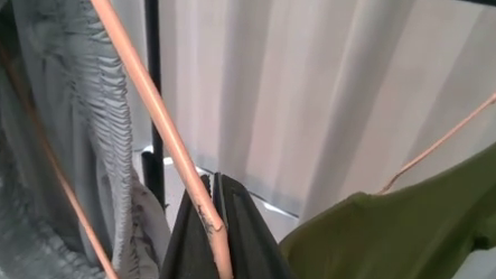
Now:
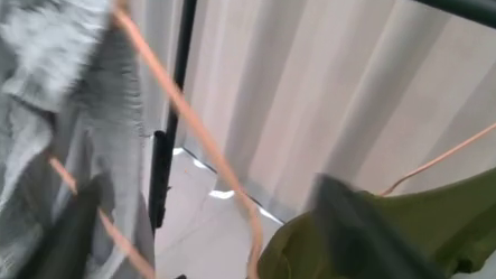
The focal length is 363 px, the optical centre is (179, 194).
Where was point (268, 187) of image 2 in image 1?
[268, 181]
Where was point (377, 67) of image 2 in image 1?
[357, 47]
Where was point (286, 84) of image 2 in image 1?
[269, 77]
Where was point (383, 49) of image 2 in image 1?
[359, 28]
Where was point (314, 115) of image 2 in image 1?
[302, 104]
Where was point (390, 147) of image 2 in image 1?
[383, 123]
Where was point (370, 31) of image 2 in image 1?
[343, 12]
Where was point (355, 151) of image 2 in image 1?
[349, 133]
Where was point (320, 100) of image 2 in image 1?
[306, 87]
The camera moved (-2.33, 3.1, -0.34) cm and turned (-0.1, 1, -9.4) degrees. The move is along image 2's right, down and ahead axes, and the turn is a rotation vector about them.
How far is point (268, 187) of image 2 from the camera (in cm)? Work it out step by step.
Same point in image 1: (268, 181)
Lens distortion: small
Without the rotation = (268, 181) rotated by (0.1, -1, 9.4) degrees = (262, 195)
Shift in y = 195 − 187 = 8 px, too small to triangulate
Depth by eye ≈ 161.8 cm
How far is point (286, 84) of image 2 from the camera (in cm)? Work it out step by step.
Same point in image 1: (269, 77)
Lens distortion: small
Without the rotation = (269, 77) rotated by (0.1, -1, 9.4) degrees = (280, 93)
Shift in y = 93 − 84 = 9 px, too small to triangulate
Depth by eye ≈ 133.1 cm
